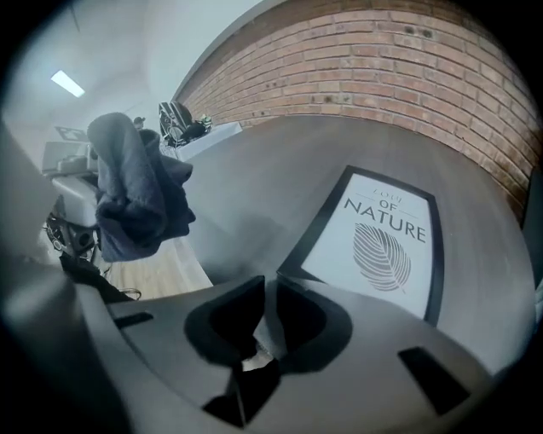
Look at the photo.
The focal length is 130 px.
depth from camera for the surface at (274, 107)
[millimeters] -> Maybe 698 mm.
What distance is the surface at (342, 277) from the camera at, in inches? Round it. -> I'd say 4 in.
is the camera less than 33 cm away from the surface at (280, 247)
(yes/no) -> Yes.
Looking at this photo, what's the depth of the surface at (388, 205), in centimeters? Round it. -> I'd estimate 13 cm.
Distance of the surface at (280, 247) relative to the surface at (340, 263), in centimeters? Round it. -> Somewhere around 6 cm.
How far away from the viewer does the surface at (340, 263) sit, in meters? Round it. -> Estimated at 0.11 m.
